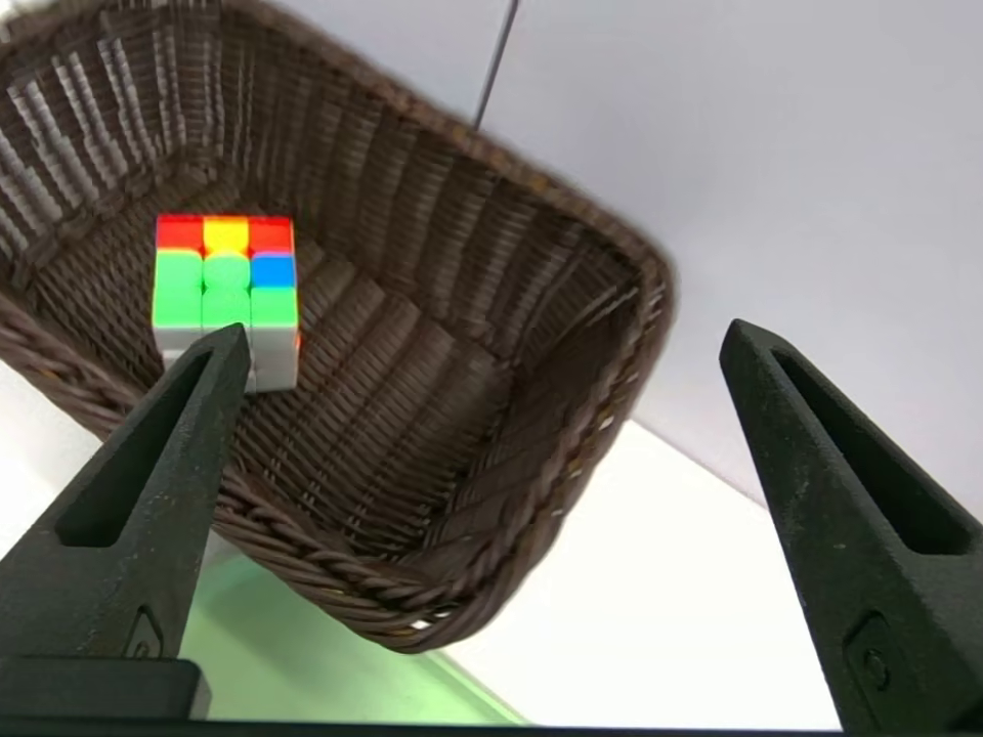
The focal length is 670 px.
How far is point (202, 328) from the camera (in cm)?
24.9
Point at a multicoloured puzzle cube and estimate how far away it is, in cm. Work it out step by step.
Position in the image: (226, 292)
Endpoints: (153, 302), (298, 306)
Span in the image = √((298 − 153)² + (306 − 302)²) = 145 px
True span ≈ 5.4 cm
Distance from the camera = focal length × true span / span in the image = 670 × 5.4 / 145 = 25.0 cm
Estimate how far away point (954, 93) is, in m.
0.194
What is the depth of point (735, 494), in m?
0.349
